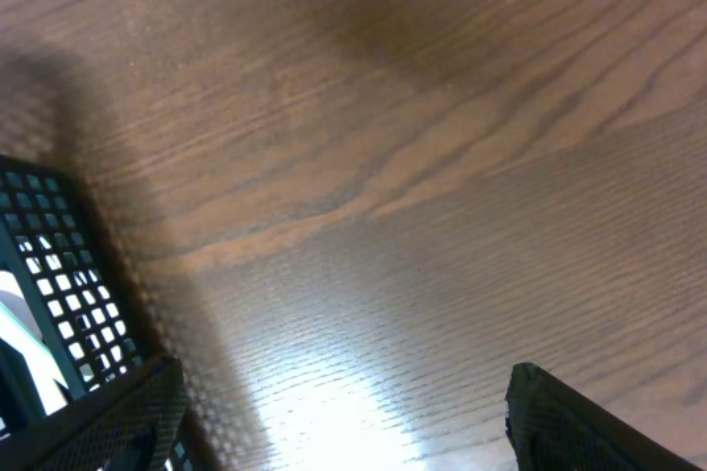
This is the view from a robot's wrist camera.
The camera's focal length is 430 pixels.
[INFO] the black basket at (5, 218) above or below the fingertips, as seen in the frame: above
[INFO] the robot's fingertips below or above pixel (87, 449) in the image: above
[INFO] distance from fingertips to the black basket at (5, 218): 7.9 in
